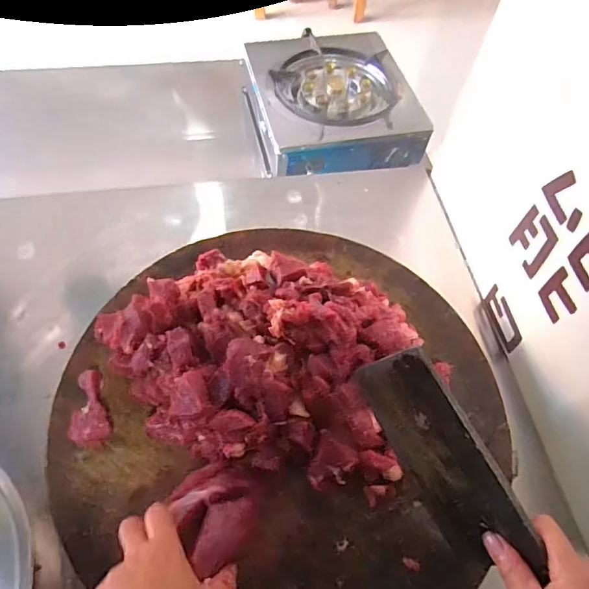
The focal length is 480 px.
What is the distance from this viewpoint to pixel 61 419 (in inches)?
17.79

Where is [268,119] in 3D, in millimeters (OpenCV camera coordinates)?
(-47, -316, 867)

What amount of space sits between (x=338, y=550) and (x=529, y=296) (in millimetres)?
327

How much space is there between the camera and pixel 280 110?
86.9 cm

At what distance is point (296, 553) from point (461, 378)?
0.235 meters

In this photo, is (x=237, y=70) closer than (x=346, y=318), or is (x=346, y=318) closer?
(x=346, y=318)

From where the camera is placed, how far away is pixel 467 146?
0.612 meters

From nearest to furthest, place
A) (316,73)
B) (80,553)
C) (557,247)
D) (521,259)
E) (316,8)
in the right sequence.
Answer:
1. (80,553)
2. (557,247)
3. (521,259)
4. (316,73)
5. (316,8)

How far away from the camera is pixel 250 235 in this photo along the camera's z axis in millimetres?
581

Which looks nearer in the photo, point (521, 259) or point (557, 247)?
point (557, 247)

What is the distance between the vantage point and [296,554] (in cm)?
41.3

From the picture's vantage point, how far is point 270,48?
975 mm

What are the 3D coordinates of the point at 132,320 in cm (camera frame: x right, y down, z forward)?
(-16.2, 2.6, 48.2)

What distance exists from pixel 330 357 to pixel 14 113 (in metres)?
0.951

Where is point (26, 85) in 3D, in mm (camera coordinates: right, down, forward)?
(-575, -447, 1033)

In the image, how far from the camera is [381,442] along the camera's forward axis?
0.444 m

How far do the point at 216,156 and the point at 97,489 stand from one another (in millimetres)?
726

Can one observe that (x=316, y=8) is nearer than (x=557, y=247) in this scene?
No

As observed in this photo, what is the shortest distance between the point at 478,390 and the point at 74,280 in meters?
0.489

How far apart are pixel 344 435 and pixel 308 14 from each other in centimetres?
258.7

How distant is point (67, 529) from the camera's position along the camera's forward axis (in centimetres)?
41.0

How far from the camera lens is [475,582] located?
406 millimetres

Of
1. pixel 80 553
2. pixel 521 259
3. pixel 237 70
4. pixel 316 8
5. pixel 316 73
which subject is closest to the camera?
pixel 80 553
